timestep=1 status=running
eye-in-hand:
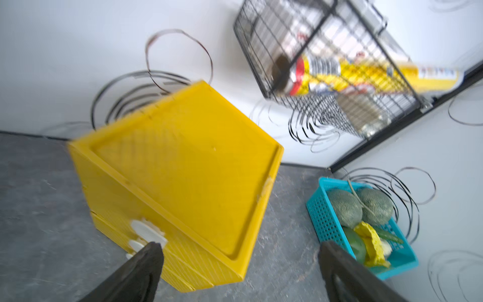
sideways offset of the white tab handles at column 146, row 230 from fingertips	3.8 in left
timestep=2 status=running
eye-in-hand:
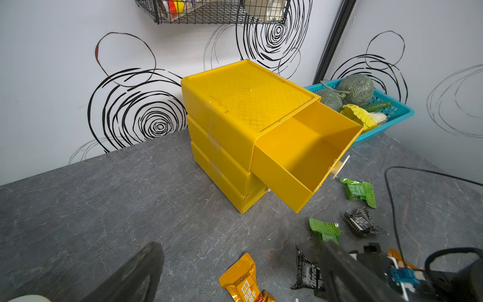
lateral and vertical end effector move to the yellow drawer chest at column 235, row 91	0.3 in left, 1.6 in up
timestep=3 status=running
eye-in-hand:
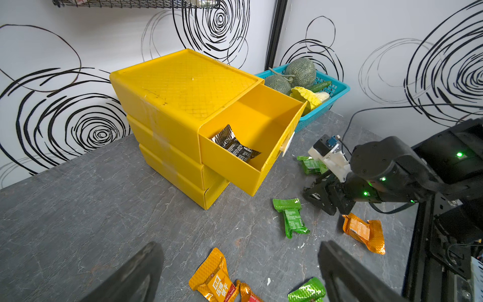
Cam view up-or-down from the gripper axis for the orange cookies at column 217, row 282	down
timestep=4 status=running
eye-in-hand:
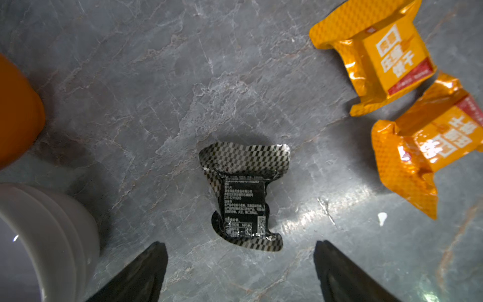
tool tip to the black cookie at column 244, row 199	1.5 in
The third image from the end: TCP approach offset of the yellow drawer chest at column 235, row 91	10.5 in
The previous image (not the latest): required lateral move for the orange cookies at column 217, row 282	left
